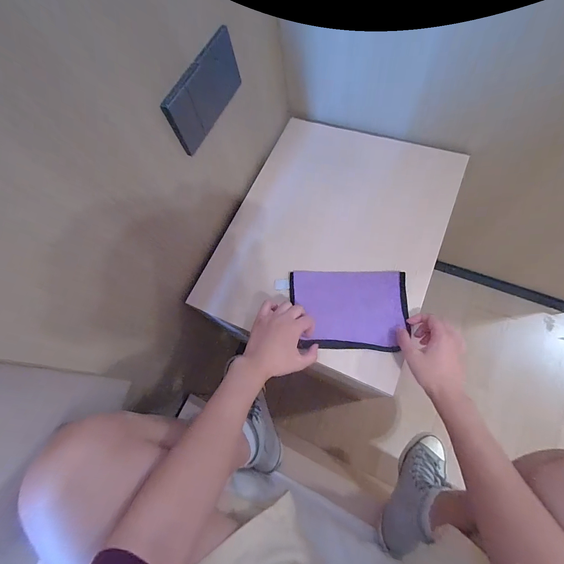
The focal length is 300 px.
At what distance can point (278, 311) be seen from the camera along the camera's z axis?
480 mm

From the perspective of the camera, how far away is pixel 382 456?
35.40 inches

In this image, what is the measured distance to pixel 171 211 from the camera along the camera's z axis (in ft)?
1.526

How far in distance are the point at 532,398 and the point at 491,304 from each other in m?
0.299

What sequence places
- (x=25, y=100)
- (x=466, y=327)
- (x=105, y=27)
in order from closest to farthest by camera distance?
1. (x=25, y=100)
2. (x=105, y=27)
3. (x=466, y=327)

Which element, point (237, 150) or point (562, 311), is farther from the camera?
point (562, 311)

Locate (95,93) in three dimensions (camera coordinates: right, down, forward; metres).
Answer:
(-0.181, -0.183, 0.293)

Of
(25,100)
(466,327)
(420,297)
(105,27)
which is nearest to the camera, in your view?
(25,100)

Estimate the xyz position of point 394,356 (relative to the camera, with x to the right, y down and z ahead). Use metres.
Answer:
(0.182, 0.121, 0.492)

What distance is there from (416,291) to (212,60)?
0.481 m

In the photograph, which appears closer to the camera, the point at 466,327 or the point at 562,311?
the point at 562,311

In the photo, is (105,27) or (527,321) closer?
(105,27)

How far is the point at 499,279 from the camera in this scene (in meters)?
1.001

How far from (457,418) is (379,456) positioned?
0.635m

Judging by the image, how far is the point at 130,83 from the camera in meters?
0.334

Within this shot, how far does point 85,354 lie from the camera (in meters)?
0.378

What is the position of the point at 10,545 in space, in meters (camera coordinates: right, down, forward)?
(-0.290, 0.282, 0.323)

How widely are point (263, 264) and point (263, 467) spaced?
15.79 inches

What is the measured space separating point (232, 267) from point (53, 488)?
15.92 inches

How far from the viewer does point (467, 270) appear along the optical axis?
1066 mm

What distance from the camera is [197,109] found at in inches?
17.38

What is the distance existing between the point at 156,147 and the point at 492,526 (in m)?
0.573

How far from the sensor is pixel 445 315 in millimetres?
1098
